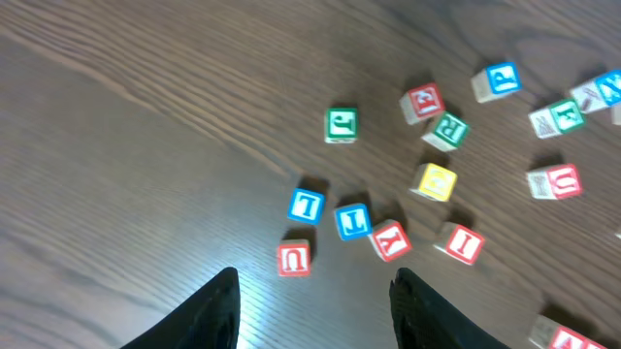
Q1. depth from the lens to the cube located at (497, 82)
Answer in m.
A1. About 0.318 m

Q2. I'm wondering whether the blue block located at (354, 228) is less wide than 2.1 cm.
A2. Nope

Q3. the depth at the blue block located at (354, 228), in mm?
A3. About 308 mm

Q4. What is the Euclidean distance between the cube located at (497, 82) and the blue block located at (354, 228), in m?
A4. About 0.207 m

